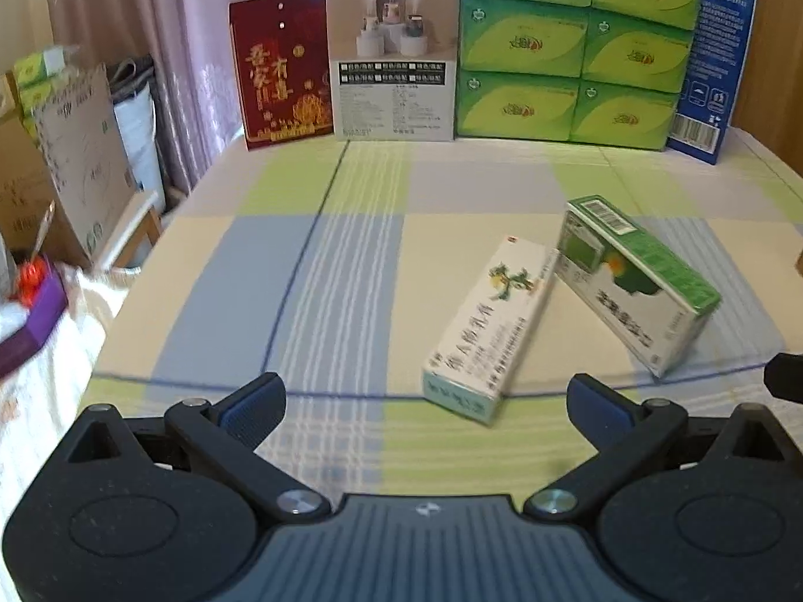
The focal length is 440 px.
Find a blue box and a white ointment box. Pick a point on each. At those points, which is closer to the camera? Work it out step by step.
Blue box: at (713, 46), depth ≈ 37.9 cm
White ointment box: at (486, 325), depth ≈ 22.9 cm
Comparison: 22.9 < 37.9
Closer to the camera: white ointment box
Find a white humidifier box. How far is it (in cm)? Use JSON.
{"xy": [394, 57], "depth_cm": 39.9}
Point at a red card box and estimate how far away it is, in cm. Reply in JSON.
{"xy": [280, 70], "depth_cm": 39.6}
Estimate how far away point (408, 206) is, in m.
0.364
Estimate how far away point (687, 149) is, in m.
0.471
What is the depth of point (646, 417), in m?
0.086
